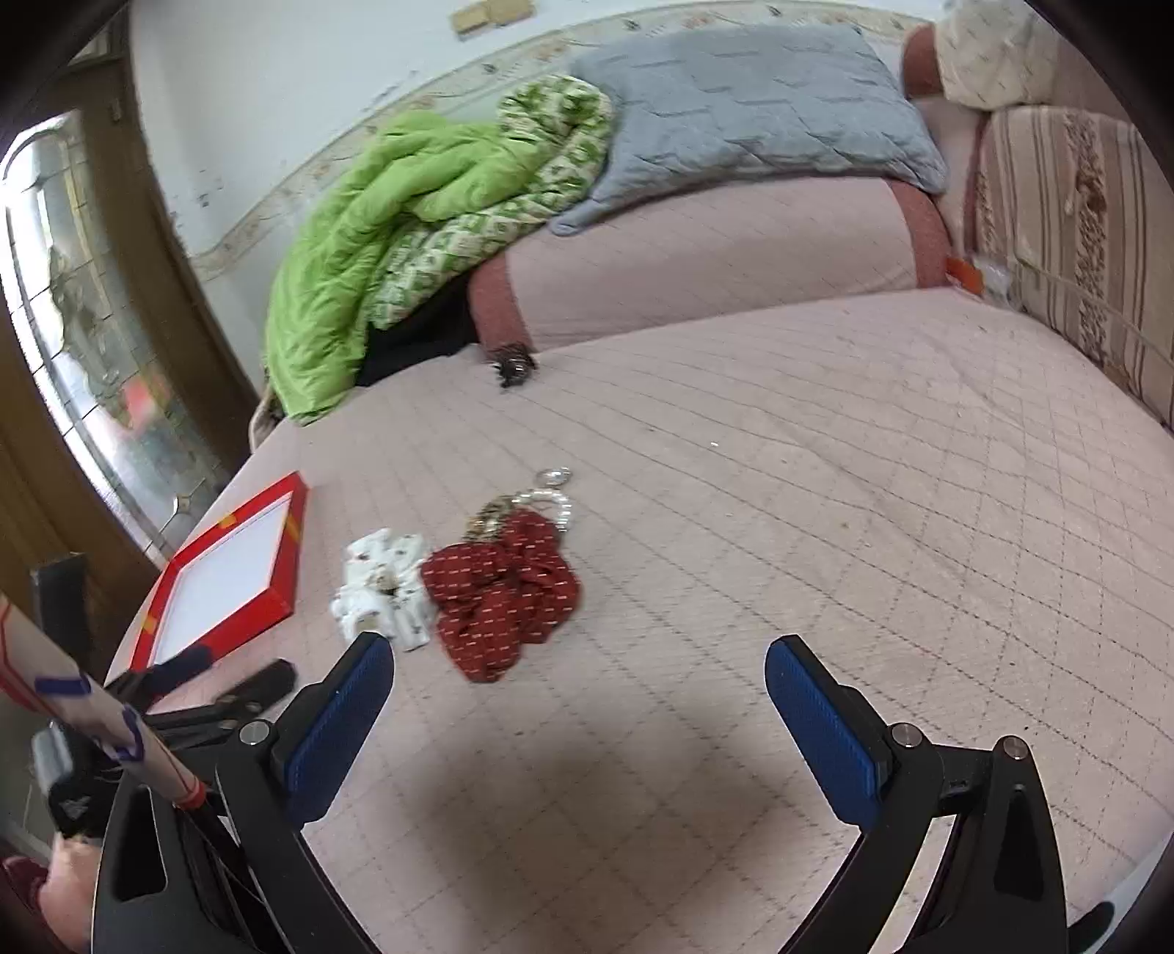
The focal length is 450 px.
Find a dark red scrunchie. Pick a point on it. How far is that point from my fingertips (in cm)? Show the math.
Where the fingertips would meet: pixel (583, 631), depth ≈ 12.9 cm
Dark red scrunchie: pixel (503, 594), depth ≈ 24.0 cm
Ahead = object depth - fingertip depth = 24.0 - 12.9 = 11.1 cm
Right of the fingertips ≈ -4.2 cm
Down from the fingertips ≈ 1.1 cm
Straight-line distance = sqrt(ahead^2 + right^2 + down^2) = sqrt(11.1^2 + (-4.2)^2 + 1.1^2) = 11.9 cm
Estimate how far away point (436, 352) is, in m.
0.740
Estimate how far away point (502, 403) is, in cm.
52.3
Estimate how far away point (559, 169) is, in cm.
53.3
